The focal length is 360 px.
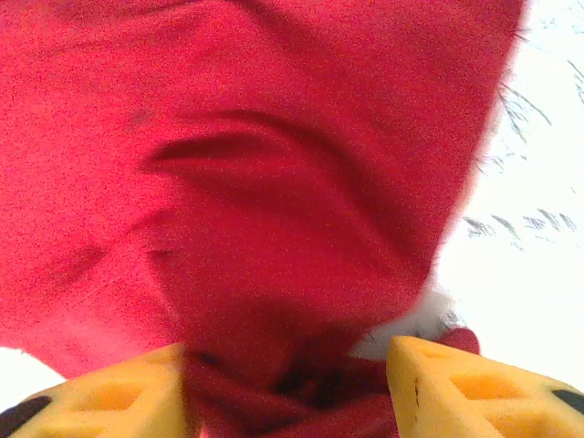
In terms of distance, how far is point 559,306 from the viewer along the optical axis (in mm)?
154

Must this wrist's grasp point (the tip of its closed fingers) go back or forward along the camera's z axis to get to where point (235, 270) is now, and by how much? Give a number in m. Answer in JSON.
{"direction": "forward", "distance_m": 0.019}

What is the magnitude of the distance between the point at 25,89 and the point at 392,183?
161 millimetres

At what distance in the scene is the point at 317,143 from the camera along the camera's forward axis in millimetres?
138

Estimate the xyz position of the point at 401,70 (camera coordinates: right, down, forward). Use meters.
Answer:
(0.041, -0.057, 0.137)

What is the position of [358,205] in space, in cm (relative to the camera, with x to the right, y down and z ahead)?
(2.4, -0.5, 13.7)

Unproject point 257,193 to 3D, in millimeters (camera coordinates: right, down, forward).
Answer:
(-13, -9, 127)

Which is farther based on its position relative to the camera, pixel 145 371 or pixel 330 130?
pixel 330 130

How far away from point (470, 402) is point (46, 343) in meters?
0.17

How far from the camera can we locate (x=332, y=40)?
137 mm

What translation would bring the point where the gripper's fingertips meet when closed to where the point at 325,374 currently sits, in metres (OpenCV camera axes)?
(0.011, 0.025, 0.045)

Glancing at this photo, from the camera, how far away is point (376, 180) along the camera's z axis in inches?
5.43

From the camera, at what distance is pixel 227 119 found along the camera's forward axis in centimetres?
13.7

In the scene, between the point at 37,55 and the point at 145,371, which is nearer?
the point at 145,371

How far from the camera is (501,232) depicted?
15.1cm

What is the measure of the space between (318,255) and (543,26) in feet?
0.43

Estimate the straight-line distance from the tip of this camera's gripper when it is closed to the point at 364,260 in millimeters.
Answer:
49

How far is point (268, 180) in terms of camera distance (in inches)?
5.06

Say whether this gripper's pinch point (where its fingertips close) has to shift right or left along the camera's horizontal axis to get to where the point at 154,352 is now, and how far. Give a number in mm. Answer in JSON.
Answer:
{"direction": "left", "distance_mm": 34}

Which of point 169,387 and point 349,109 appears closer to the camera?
point 169,387

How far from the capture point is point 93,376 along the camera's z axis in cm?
7.1

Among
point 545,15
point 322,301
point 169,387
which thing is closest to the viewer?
point 169,387

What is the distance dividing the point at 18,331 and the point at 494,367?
0.585ft

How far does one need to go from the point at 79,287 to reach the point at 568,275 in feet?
0.69

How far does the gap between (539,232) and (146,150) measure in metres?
0.17

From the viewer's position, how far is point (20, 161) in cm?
15.5

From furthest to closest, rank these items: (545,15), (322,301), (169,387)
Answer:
(545,15), (322,301), (169,387)
